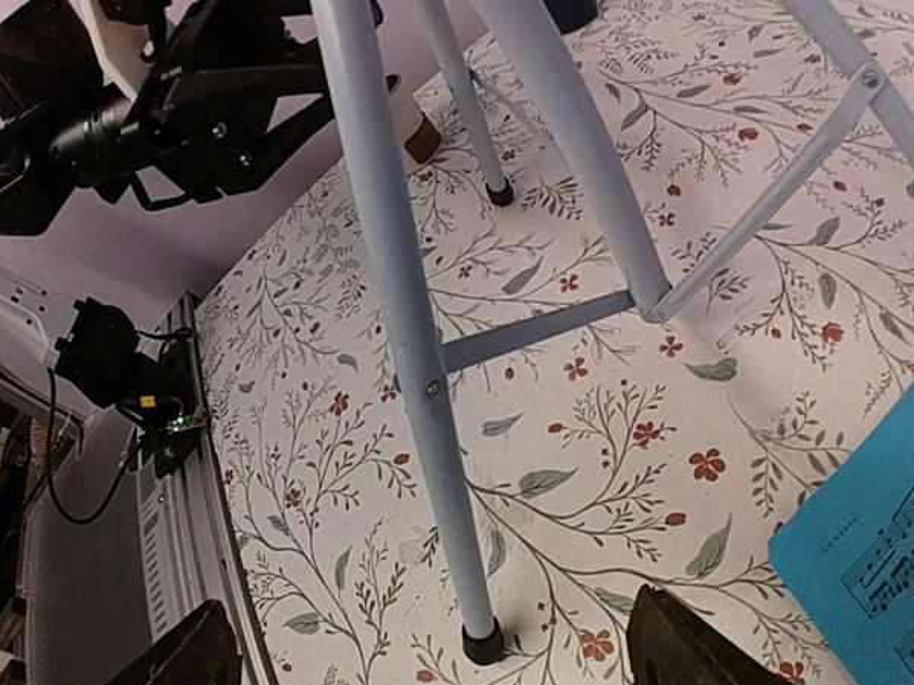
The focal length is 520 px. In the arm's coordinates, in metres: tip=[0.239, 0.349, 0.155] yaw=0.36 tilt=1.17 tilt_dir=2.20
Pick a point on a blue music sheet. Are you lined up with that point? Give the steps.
Blue music sheet: at (853, 566)
Going straight down, the gripper lands at: (619, 652)
Error right in the picture ≈ 0.108 m
Error up in the picture ≈ 0.008 m
Picture right, in the arm's axes = (cos(yaw), sin(yaw)) = (cos(0.36), sin(0.36)) = (0.936, 0.352)
Picture up, in the arm's axes = (-sin(yaw), cos(yaw)) = (-0.352, 0.936)
Move = error right * picture right + error up * picture up = 0.108 * (0.936, 0.352) + 0.008 * (-0.352, 0.936) = (0.098, 0.046) m
New position = tip + move = (0.239, 0.349) + (0.098, 0.046) = (0.337, 0.395) m
Distance to move = sqrt(0.098^2 + 0.046^2) = 0.108 m
Lined up (within 0.02 m)? 0.108 >= 0.02, so no
